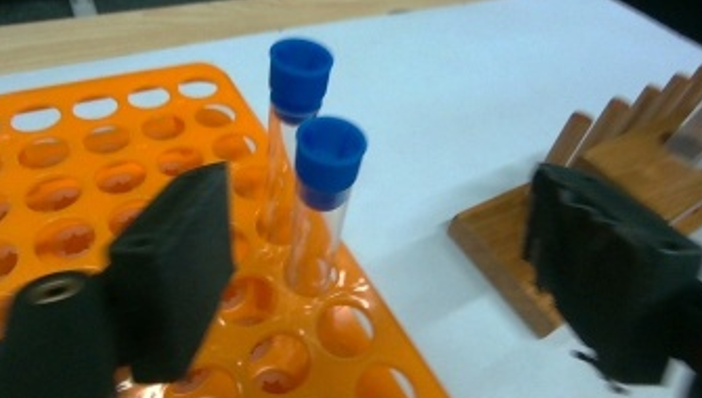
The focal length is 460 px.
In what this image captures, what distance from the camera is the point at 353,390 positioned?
0.432 feet

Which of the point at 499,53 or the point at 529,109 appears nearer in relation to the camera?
the point at 529,109

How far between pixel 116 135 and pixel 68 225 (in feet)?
0.161

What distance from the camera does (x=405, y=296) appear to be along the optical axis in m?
0.212

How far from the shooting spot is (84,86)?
19.6 centimetres

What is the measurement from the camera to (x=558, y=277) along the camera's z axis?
0.289 ft

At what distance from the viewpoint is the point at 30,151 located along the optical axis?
0.559ft

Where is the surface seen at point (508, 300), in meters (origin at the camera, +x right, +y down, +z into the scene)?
(0.074, 0.047, 0.218)

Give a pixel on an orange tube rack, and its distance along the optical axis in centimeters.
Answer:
[51, 200], 16.2 centimeters

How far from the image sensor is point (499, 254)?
21.8 cm

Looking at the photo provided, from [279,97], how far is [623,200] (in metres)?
0.080

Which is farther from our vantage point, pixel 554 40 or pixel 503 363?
pixel 554 40

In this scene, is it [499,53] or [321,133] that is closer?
[321,133]

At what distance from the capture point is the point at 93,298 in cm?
6.2

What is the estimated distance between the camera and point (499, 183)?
27.5 cm

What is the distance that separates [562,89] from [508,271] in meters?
0.216

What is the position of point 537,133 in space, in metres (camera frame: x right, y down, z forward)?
(0.129, -0.046, 0.317)

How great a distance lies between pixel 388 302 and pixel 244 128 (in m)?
0.101
